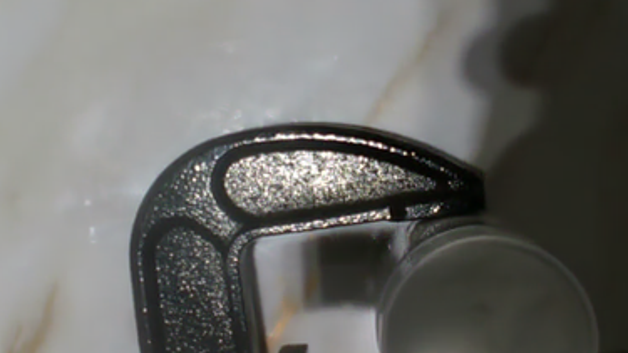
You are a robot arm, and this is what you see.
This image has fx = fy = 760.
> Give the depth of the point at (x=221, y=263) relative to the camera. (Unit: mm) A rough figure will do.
Roughly 293 mm
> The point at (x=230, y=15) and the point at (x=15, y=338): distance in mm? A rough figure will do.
Roughly 157 mm
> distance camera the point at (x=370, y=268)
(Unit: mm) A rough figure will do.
Roughly 303 mm
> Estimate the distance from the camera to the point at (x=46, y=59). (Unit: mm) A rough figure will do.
Roughly 307 mm
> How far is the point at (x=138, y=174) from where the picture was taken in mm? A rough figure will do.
Roughly 306 mm
